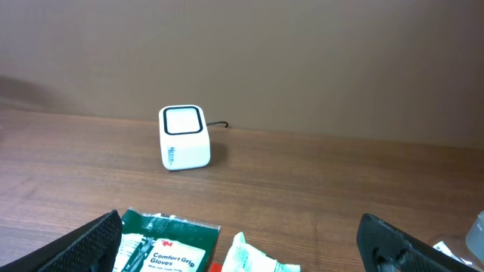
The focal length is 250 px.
Query: Suppose a depth-based mist overlay is applied to the picture. Which of the white box-shaped barcode scanner or the package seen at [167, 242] would be hidden less by the mist?
Result: the package
Query: If the camera's view of one object were obstructed by the other after lining them up, which would be getting obstructed, the package or the white box-shaped barcode scanner?
Result: the white box-shaped barcode scanner
Query: Measuring in pixels up from the bottom edge of the photo, is the package at a greater height than the white box-shaped barcode scanner?
Result: no
